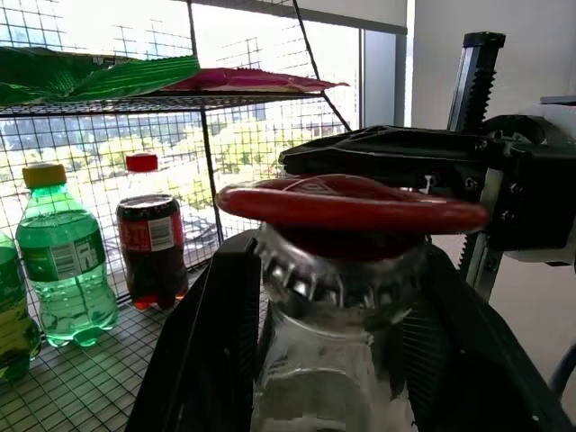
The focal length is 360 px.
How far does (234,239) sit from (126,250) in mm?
301

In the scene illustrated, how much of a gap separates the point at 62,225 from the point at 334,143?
263mm

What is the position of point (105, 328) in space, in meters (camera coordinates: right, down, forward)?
(-0.174, 0.106, 0.332)

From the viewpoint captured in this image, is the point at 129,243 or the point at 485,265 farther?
the point at 129,243

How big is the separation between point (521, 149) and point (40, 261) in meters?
0.325

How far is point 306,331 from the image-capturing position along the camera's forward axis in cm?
7.6

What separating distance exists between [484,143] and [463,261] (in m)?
0.044

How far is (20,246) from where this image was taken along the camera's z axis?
0.282 m

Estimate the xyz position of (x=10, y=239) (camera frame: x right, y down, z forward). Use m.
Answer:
(-0.224, 0.018, 0.280)

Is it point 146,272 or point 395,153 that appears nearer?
point 395,153

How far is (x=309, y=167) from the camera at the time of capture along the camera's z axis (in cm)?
11.7

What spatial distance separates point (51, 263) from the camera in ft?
0.924

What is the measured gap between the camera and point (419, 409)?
0.249 feet

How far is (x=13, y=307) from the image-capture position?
0.875 feet

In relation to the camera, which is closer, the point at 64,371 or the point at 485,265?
the point at 485,265

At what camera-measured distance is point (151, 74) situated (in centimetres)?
16.2

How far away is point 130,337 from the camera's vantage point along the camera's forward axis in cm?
32.8
